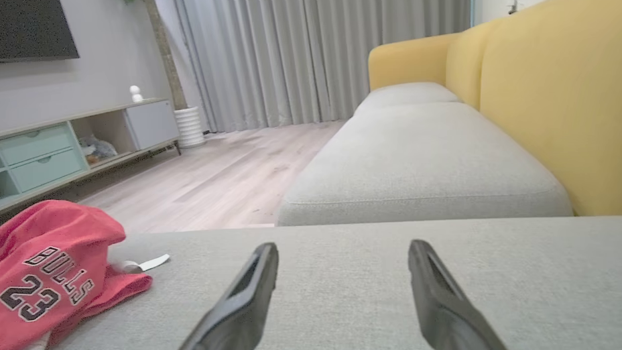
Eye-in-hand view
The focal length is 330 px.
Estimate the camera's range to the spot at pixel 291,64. Approximately 3.692 meters.
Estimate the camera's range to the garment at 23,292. Approximately 0.281 meters.
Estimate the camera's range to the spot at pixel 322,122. Approximately 3.766 meters.
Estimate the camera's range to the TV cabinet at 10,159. Approximately 1.824 meters.
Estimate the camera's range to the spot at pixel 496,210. Approximately 0.534 meters.
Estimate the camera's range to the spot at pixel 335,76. Approximately 3.610 meters.
